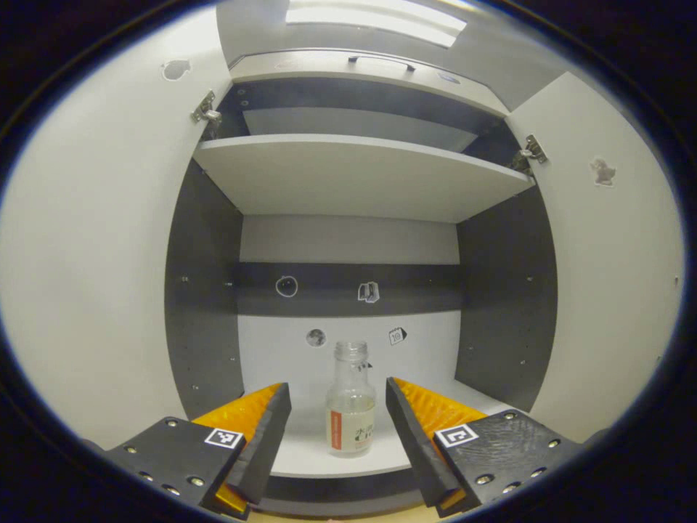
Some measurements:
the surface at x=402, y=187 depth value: 0.35 m
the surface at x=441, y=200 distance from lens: 0.39 m
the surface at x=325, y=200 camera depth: 0.40 m
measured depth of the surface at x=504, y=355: 0.33 m
